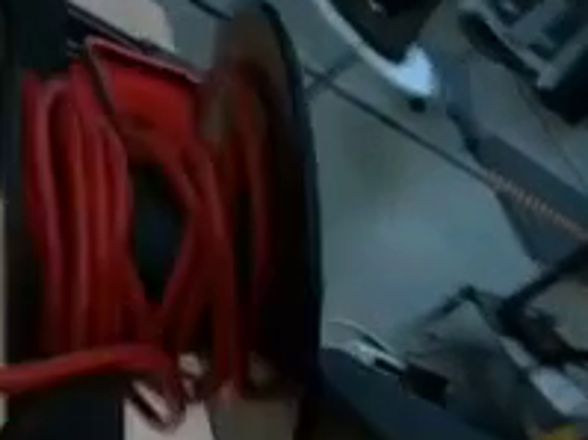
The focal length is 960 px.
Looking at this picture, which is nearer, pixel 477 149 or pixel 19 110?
pixel 19 110

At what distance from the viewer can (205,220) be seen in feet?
0.378

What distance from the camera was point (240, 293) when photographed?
11.2 cm

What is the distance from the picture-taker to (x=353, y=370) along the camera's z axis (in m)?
0.100

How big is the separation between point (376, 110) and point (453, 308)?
99.5 centimetres

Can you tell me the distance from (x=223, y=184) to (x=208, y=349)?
0.79 inches

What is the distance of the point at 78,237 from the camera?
11.0 cm

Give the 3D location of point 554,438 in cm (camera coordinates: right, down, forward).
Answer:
(63.6, 55.0, 255.2)

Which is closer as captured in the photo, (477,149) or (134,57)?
(134,57)

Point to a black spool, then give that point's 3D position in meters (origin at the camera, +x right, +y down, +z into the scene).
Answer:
(249, 237), at (-0.006, 0.002, 0.113)

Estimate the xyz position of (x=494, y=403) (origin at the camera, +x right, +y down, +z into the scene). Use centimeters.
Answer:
(53.7, 50.7, 278.2)

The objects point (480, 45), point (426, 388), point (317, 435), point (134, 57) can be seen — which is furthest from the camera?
point (480, 45)

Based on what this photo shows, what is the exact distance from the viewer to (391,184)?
11.149 ft

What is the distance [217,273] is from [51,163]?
0.078ft

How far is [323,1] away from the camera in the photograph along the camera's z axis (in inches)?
71.78

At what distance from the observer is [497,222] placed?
13.057 ft

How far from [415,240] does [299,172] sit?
3145 millimetres

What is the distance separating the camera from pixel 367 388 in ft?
0.312
